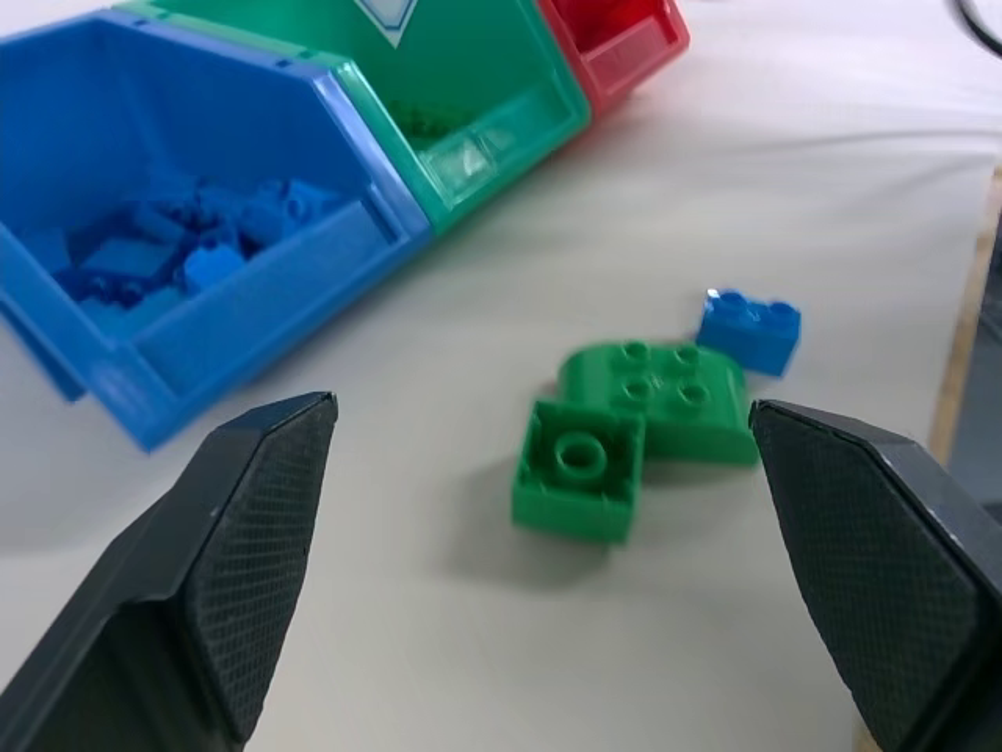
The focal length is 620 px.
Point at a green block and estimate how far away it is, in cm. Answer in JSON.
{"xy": [575, 489], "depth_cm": 16.4}
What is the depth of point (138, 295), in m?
0.237
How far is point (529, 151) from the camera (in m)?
0.268
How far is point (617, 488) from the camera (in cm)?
16.6
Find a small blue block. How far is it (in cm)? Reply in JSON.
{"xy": [207, 267], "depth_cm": 22.6}
